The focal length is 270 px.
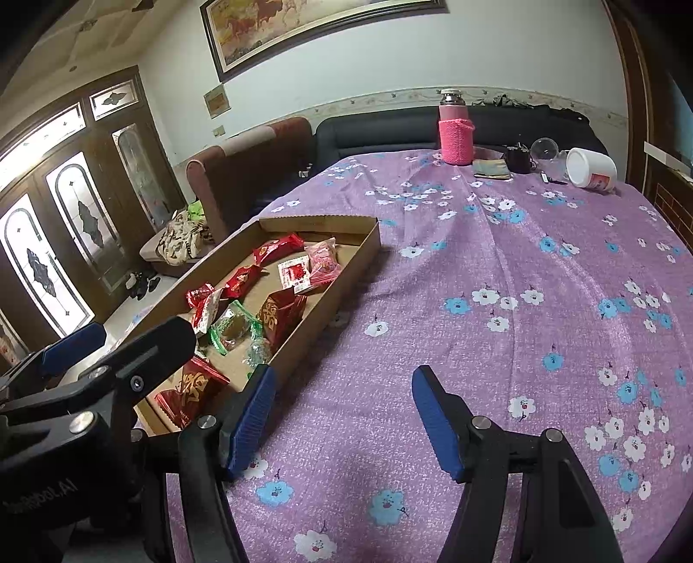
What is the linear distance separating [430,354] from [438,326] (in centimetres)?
3.0

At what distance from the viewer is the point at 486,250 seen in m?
0.268

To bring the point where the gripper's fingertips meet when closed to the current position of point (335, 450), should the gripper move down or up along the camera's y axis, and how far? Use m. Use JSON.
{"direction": "down", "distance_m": 0.063}

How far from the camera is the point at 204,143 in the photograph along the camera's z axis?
87.40 inches

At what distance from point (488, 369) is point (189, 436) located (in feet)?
0.622

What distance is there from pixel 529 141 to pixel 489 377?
151.3 centimetres

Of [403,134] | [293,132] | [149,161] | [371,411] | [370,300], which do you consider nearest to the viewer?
[371,411]

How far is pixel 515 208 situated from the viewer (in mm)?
304

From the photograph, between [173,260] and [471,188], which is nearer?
[471,188]

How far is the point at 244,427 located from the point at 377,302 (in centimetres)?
19.2

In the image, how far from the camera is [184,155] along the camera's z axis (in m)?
2.445

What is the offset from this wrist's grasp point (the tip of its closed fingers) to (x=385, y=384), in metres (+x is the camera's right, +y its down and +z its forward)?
(0.030, 0.026, 0.057)

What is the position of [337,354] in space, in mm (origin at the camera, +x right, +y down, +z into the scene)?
(-4, 45, 216)

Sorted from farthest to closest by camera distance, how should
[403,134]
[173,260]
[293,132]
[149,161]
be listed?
1. [149,161]
2. [173,260]
3. [293,132]
4. [403,134]

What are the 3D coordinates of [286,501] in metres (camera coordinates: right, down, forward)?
(-0.035, 0.127, 0.129)

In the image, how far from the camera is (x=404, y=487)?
12.6 cm

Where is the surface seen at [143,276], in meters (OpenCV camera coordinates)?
(-2.232, -0.257, 2.367)

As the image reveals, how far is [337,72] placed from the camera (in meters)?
1.343

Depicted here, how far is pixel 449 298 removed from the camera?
0.767ft

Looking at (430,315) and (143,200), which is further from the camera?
(143,200)

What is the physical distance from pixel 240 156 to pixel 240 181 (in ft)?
0.490

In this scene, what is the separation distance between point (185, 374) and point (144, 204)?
10.986ft

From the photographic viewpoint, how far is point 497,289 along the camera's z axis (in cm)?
22.6

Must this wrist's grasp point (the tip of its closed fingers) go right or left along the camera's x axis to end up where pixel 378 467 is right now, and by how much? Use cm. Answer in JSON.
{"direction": "right", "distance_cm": 2.1}

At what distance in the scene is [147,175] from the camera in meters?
2.297

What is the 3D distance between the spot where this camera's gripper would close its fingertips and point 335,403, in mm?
64
